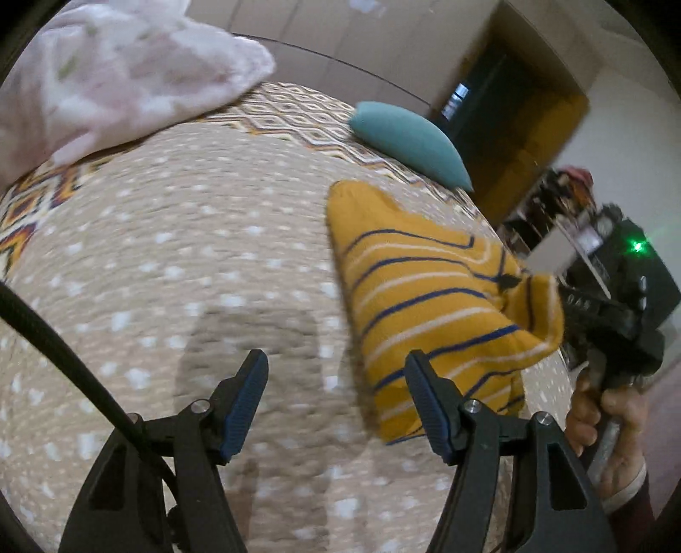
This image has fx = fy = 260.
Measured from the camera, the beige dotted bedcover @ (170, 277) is 7.3 inches away.
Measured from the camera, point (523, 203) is 73.0 inches away.
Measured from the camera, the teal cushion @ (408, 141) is 24.8 inches away.
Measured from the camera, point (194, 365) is 6.1 inches away.
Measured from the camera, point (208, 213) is 9.8 inches away.
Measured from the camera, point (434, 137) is 25.5 inches away.
